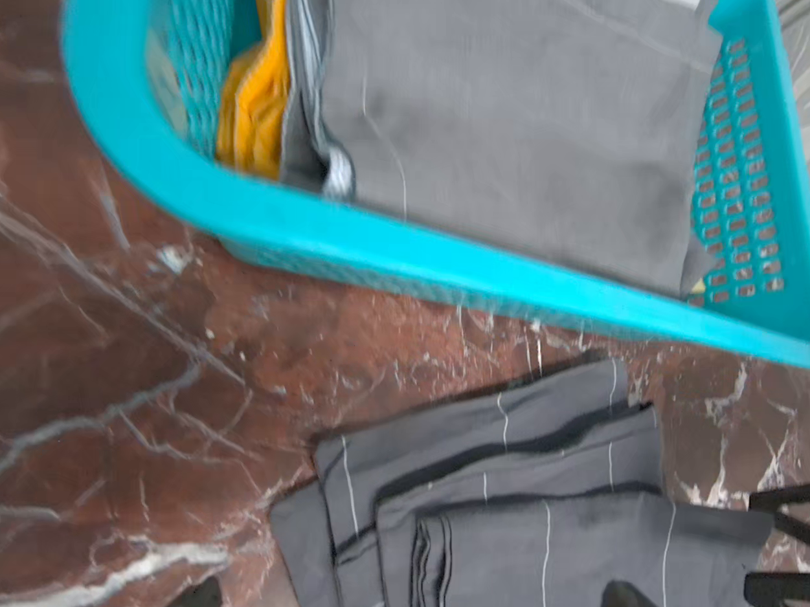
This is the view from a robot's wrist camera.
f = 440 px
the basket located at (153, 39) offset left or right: left 2.3 in
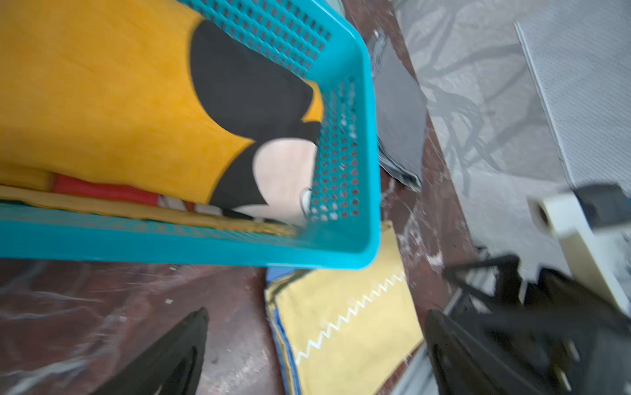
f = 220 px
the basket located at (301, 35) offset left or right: left 0.6 in
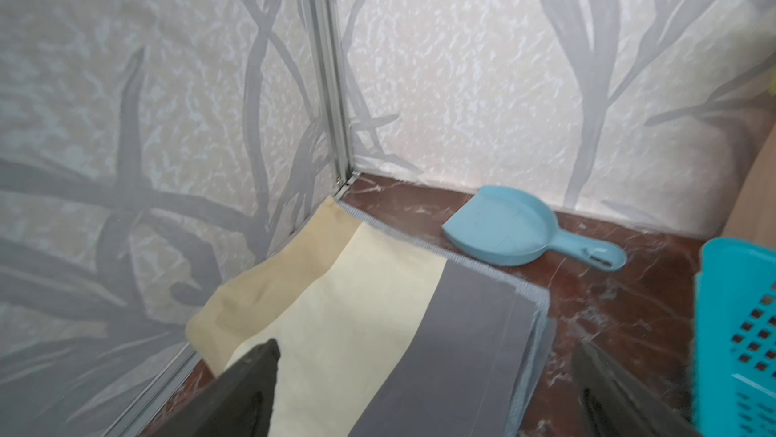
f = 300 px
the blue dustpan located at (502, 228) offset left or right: right 4.3 in
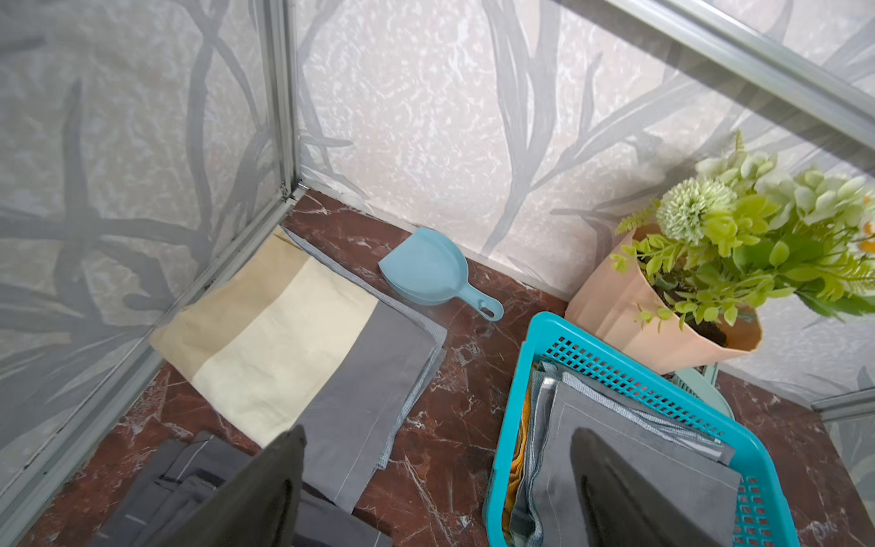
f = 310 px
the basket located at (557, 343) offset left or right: right 6.6 in
